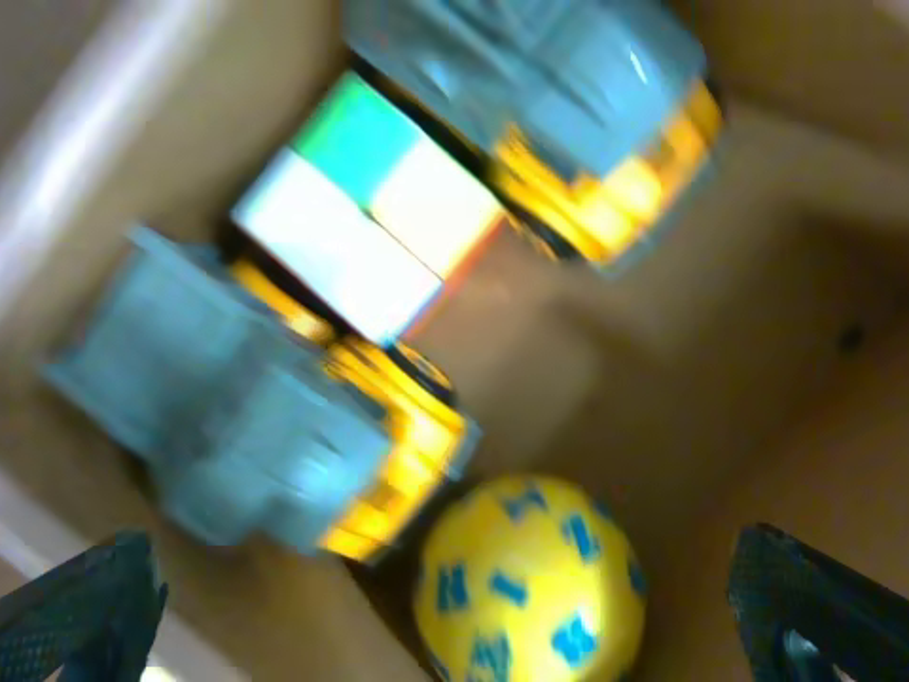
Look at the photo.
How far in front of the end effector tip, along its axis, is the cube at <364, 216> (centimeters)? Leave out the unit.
8.7
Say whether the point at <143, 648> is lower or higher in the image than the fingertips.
Lower
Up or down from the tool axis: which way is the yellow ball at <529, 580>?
down
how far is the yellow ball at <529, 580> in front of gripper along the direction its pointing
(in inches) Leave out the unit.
1.7
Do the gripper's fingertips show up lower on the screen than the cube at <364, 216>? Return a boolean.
True
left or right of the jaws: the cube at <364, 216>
left
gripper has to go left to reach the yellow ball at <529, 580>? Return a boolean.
False
